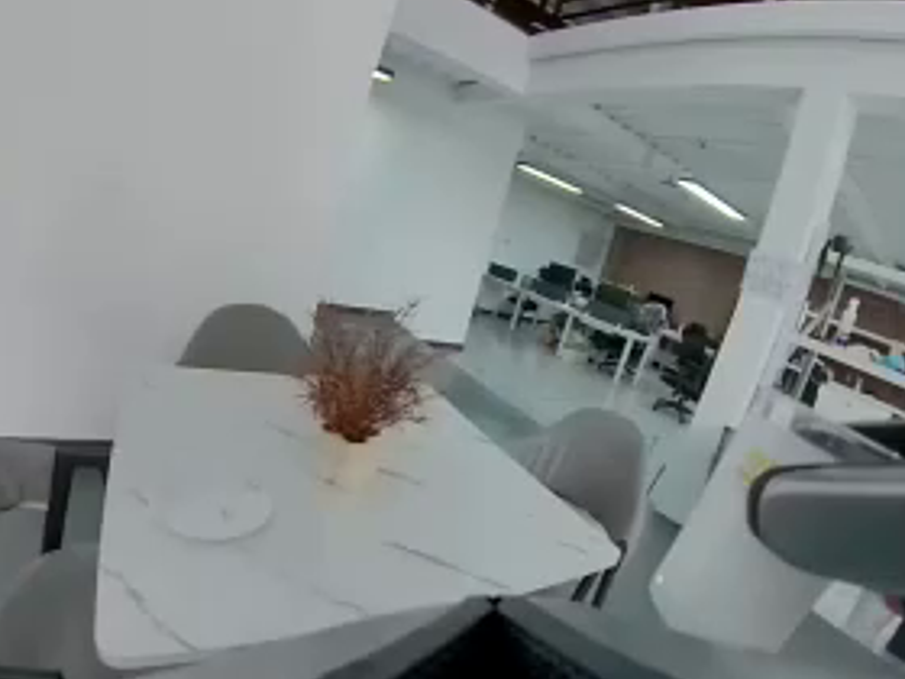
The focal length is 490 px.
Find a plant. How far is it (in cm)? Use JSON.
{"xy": [366, 383], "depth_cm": 64.6}
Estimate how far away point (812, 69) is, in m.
2.078
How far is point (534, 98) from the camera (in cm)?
408.6
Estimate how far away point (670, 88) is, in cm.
286.9
